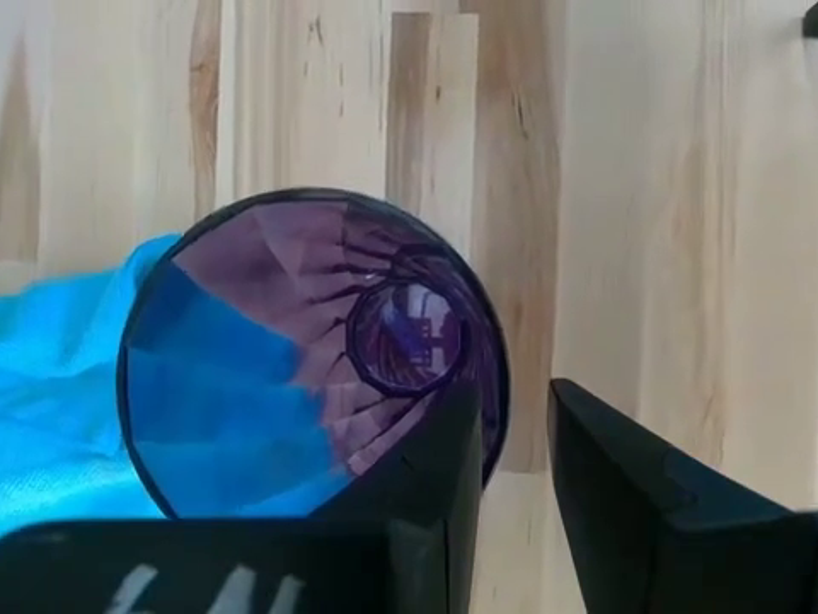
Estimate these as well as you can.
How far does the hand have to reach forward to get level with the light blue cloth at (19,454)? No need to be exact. 0.12m forward.
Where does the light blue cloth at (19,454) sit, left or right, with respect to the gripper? Going by the photo, left.
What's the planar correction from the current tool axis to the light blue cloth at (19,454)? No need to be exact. It's 0.22m left and 0.10m down in the gripper's frame.
